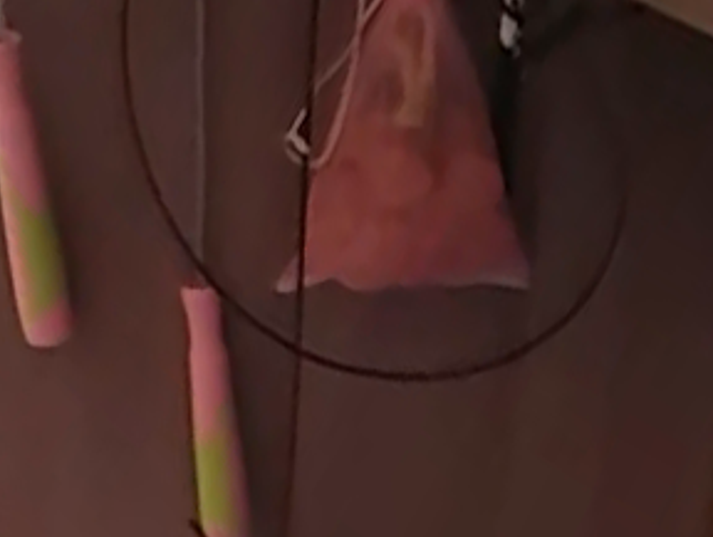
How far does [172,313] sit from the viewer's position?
27.98 inches

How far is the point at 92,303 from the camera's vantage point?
72.3 centimetres

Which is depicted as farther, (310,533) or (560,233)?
(310,533)

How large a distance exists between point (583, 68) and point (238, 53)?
0.16m

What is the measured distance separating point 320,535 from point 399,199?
34.3cm

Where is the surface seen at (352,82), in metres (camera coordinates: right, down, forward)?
(-0.002, -0.083, 0.681)

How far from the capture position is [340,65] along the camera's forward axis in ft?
2.23

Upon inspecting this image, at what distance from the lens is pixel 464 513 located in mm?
881

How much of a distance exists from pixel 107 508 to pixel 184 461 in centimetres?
5.9

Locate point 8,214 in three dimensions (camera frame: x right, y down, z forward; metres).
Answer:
(-0.158, -0.025, 0.681)

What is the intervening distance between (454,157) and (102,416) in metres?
0.22

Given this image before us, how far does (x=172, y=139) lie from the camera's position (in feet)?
2.34

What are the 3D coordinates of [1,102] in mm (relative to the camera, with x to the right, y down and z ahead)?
(-156, -72, 660)

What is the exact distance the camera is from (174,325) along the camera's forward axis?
2.345 feet

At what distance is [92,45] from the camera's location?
2.229 feet

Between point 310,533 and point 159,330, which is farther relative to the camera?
point 310,533

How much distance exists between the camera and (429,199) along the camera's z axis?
703mm

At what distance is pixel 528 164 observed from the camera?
0.72 m

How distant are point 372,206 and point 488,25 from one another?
0.10m

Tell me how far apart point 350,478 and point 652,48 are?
41.1 cm
